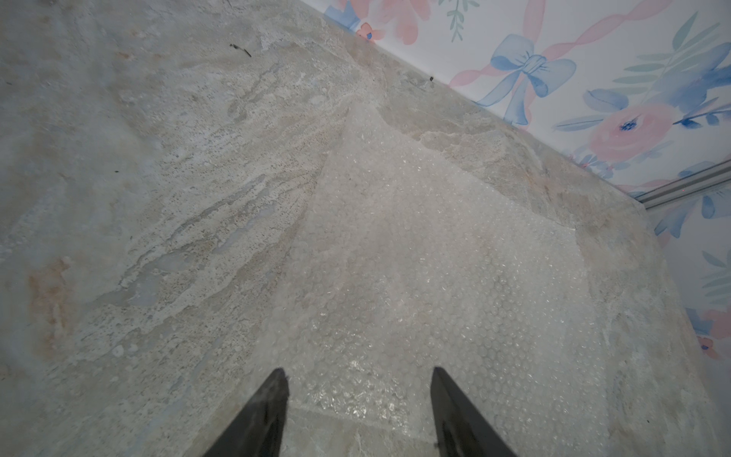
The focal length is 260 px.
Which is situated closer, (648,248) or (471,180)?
(471,180)

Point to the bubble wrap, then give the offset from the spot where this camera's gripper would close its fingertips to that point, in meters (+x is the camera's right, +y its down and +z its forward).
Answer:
[416, 257], offset (0.062, -0.024, 0.186)

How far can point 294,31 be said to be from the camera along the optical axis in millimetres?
333

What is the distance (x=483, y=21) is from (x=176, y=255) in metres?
0.481

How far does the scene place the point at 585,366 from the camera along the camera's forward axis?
32.5 cm

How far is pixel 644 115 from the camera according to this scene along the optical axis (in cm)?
47.0

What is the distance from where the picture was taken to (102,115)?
207mm

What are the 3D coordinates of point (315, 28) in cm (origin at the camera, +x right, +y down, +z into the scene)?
(-6.2, -26.3, 35.1)

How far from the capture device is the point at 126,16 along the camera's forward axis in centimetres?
24.5

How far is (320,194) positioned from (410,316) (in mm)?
146

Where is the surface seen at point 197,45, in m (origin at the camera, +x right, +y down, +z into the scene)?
(-0.169, -0.182, 0.266)

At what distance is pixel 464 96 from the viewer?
17.73 inches

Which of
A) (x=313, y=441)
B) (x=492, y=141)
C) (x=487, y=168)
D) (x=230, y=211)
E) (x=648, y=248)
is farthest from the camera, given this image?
(x=648, y=248)

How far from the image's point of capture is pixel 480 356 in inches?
10.58

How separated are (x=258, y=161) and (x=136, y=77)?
0.123 meters

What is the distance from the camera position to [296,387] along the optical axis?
19.4 centimetres

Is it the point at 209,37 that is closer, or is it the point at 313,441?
the point at 313,441

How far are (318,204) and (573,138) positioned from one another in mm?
574
